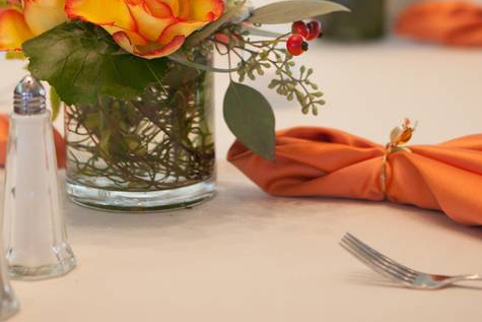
The glass vase at (144, 146) has a depth from the camera of 1.36 m.
The flower centerpiece at (138, 22) is at a depth of 1.29 m.
The 3D distance between the salt shaker at (32, 191) and the spot at (221, 228) comes to 0.18 m.
